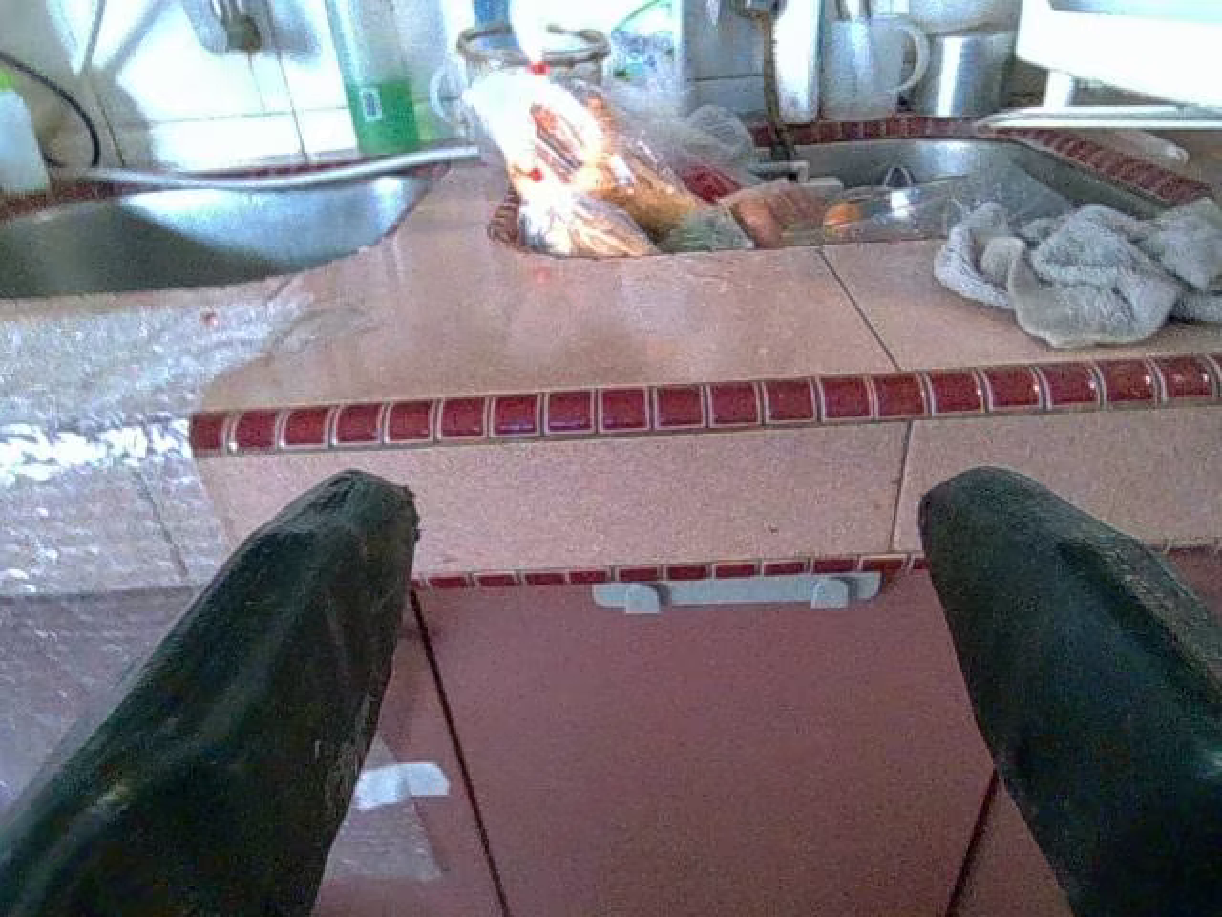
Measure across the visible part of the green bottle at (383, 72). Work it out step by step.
True size ~ 5.8 cm
Opposite edges: (344, 81), (407, 67)
Size in the image = sqrt((407 - 344)**2 + (81 - 67)**2) = 65 px
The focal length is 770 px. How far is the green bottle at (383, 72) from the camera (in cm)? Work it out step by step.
Depth = focal length * true size / size in the image = 770 * 5.8 / 65 = 68.7 cm
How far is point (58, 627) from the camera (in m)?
0.342
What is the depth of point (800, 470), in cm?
27.0
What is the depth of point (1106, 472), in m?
0.270
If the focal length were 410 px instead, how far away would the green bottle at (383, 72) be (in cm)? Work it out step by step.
Depth = focal length * true size / size in the image = 410 * 5.8 / 65 = 36.6 cm
